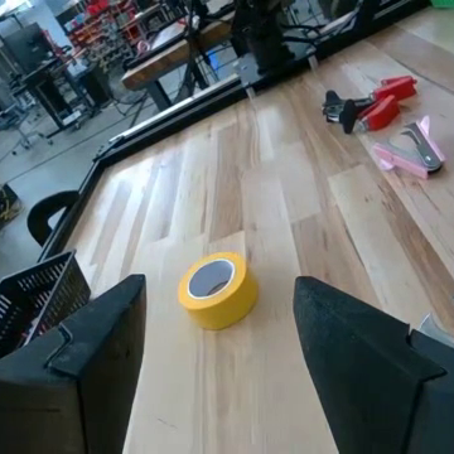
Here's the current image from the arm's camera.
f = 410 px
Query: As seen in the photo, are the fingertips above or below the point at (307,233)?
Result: Below.
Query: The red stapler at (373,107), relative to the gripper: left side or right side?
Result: Right.
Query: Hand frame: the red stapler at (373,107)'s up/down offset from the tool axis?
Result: Up: 1.3 inches.
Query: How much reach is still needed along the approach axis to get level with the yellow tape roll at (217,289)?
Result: 7.4 inches.
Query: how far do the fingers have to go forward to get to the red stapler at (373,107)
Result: 13.5 inches.
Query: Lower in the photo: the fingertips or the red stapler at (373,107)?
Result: The fingertips.
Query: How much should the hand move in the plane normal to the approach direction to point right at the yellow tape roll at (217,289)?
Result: Right: 0.4 inches and down: 3.8 inches.
